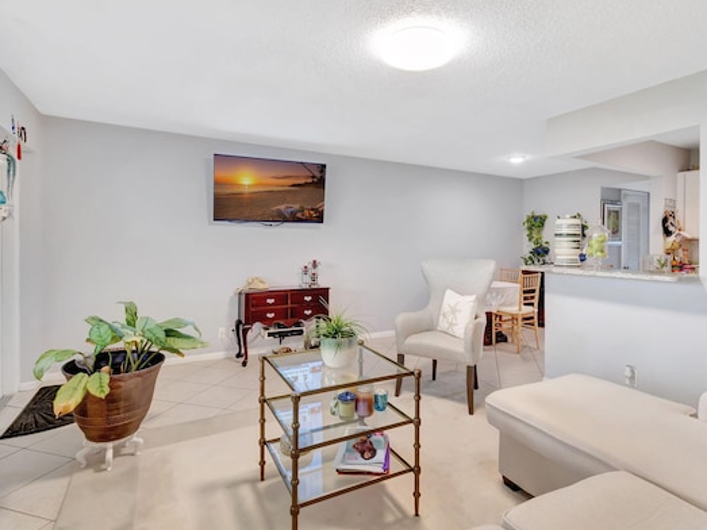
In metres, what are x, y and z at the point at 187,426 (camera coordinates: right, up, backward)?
(-1.11, -1.09, -2.81)

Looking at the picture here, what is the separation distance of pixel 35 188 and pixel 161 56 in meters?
2.03

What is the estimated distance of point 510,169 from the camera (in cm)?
550

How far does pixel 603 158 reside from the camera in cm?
343

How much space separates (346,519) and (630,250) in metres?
5.82

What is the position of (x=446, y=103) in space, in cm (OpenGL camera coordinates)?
(71, 122, -298)

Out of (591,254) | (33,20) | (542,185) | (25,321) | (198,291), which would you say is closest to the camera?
(33,20)

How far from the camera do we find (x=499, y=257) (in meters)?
6.20

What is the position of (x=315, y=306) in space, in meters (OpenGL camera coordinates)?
(-0.40, -0.44, -4.41)

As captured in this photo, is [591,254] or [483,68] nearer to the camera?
[483,68]

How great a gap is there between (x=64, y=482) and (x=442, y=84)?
3.14m

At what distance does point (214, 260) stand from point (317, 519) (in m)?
3.01

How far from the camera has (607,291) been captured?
2869mm

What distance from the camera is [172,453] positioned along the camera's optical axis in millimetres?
2456

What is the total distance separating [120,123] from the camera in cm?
377

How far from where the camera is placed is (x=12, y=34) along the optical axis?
2.20 metres

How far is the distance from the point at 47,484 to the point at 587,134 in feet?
13.2

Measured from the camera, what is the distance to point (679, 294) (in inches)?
94.8

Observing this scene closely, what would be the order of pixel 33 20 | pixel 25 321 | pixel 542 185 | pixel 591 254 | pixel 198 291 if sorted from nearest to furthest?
pixel 33 20 → pixel 591 254 → pixel 25 321 → pixel 198 291 → pixel 542 185

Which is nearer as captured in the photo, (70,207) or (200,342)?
(200,342)

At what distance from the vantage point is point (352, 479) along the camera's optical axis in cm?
196

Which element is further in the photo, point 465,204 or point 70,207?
point 465,204

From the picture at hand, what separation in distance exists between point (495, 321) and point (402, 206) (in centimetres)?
189
